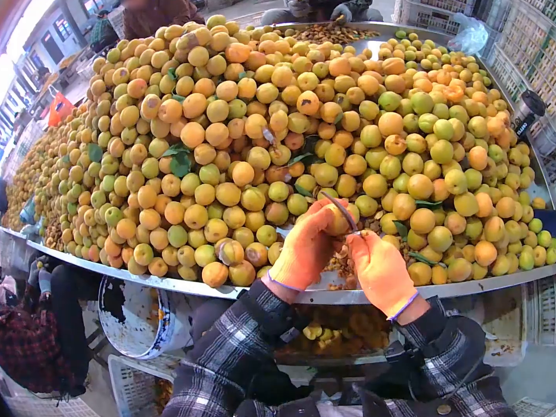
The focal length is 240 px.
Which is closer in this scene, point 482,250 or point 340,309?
point 482,250

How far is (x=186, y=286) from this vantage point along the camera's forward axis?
45.7cm

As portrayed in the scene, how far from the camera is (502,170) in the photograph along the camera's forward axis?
1.232 feet

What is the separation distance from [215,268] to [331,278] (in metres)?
0.223

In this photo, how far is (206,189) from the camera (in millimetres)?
453

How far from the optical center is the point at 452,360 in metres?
0.220

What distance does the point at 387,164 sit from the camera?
1.385 feet

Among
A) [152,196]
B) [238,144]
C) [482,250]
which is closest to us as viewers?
[482,250]

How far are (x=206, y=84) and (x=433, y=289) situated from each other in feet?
1.996

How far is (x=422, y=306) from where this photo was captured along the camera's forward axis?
0.872 feet

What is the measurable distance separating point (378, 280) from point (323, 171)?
26.6 centimetres

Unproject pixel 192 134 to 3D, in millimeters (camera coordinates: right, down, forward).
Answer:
(-171, -142, 432)

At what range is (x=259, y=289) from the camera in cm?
34.2

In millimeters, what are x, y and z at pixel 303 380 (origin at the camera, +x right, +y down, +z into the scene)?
(62, 580, 654)

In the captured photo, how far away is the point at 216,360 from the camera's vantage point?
289mm

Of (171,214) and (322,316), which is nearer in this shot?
(171,214)

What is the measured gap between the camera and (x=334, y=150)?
0.467 metres

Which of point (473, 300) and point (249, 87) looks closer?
point (249, 87)

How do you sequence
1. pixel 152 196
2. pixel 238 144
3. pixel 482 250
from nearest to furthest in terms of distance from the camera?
1. pixel 482 250
2. pixel 152 196
3. pixel 238 144

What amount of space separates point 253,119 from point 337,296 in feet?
1.211

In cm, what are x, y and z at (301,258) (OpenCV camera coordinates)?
(3.2, 6.9, 32.3)

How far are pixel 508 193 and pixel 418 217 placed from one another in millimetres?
289

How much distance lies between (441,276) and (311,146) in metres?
0.389
